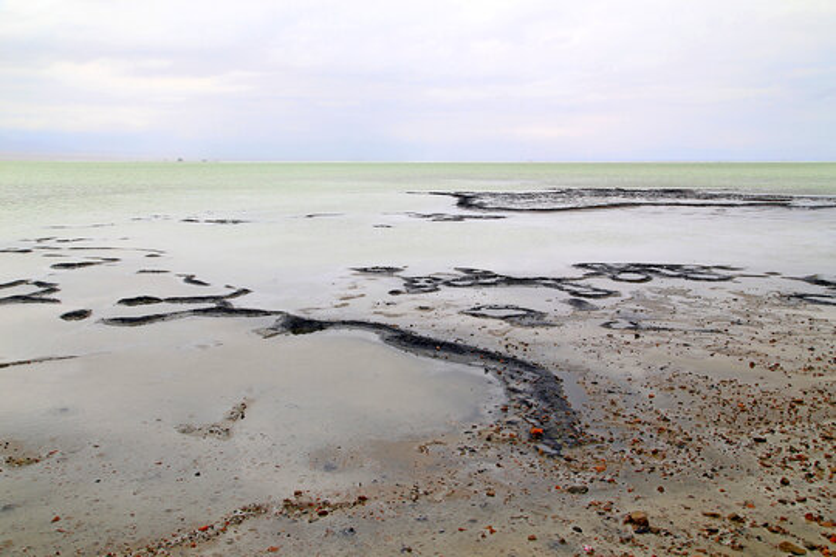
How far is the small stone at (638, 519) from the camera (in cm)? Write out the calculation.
Opposite edges: (624, 517), (649, 522)
True size ~ 14.6 cm
Apparent size = sqrt((649 - 624)**2 + (522 - 517)**2) = 25 px
Focal length ~ 610 px
Depth = focal length * true size / apparent size = 610 * 14.6 / 25 = 356.2 cm
